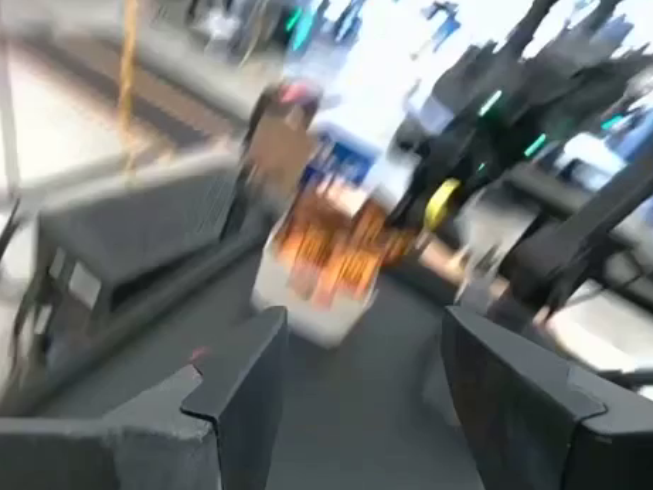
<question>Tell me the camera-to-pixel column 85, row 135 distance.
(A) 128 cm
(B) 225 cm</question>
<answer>(B)</answer>
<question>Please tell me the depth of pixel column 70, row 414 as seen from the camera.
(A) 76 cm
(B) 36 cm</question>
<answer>(B)</answer>
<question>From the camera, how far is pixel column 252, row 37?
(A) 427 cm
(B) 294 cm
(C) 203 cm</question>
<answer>(A)</answer>
